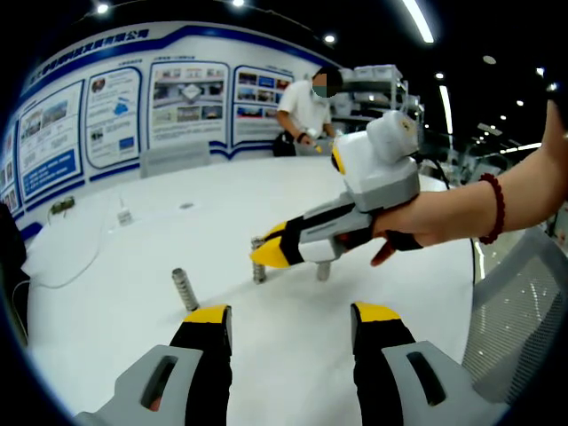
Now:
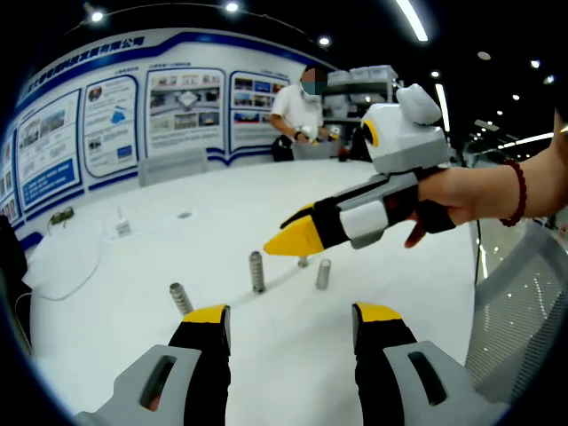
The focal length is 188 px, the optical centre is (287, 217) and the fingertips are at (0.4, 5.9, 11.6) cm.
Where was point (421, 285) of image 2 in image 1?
[419, 282]
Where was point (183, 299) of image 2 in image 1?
[185, 285]
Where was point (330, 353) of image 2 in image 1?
[329, 345]
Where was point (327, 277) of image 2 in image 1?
[327, 269]
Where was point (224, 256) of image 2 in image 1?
[225, 245]
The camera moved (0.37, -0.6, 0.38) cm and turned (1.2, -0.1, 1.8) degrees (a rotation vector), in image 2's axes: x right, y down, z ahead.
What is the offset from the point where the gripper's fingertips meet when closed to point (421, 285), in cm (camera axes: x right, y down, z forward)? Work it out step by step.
In image 1: (419, 282)
Lens distortion: too large to triangulate
Estimated depth ≈ 21.5 cm
Right of the camera ≈ 19.9 cm
Down from the camera ≈ 10.1 cm
From the fingertips = (right, down, depth) - fingertips = (19.9, 10.1, 21.5) - (0.4, 5.9, 11.6) = (19.5, 4.2, 9.9) cm
Between the fingers? no
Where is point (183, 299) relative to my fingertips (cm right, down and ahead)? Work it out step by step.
In image 1: (185, 285)
Lens distortion: too large to triangulate
Estimated depth ≈ 15.2 cm
Right of the camera ≈ -10.3 cm
Down from the camera ≈ 8.1 cm
From the fingertips = (right, down, depth) - fingertips = (-10.3, 8.1, 15.2) - (0.4, 5.9, 11.6) = (-10.7, 2.2, 3.6) cm
Between the fingers? no
